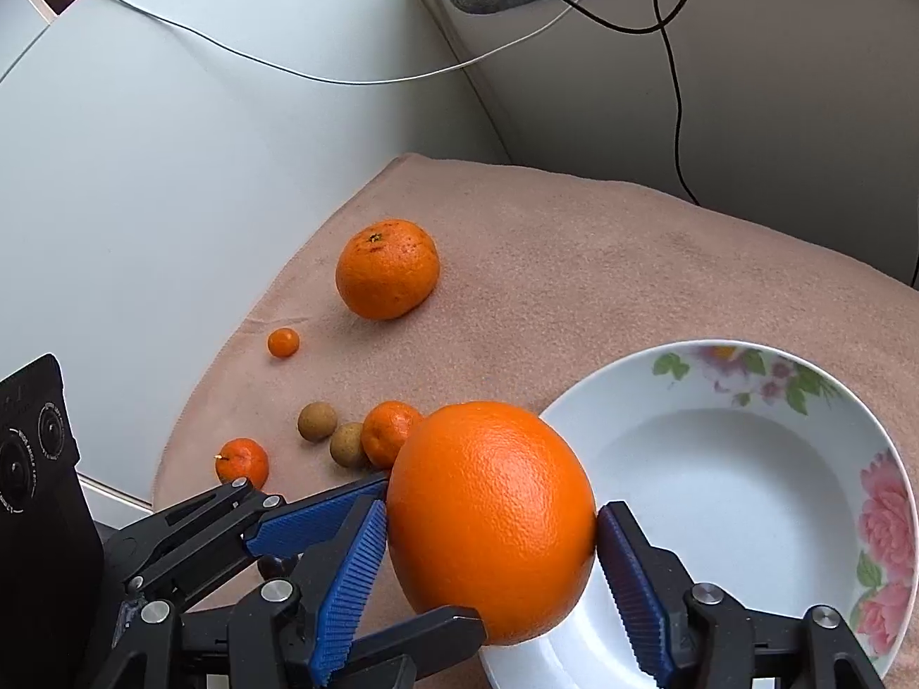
In this picture, the flowered plate at (748,461) is positioned, with respect to the large orange at (490,499), to the right.
The vertical direction in the picture that takes the smooth orange at (387,268) to the flowered plate at (748,461) is down.
In the photo, the flowered plate at (748,461) appears, relative to the smooth orange at (387,268), more to the right.
The vertical direction in the picture that takes the smooth orange at (387,268) to the large orange at (490,499) is down.
toward the flowered plate at (748,461), the camera-relative depth direction for the large orange at (490,499): farther
The depth of the smooth orange at (387,268) relative to the large orange at (490,499), from the camera's perspective: farther.
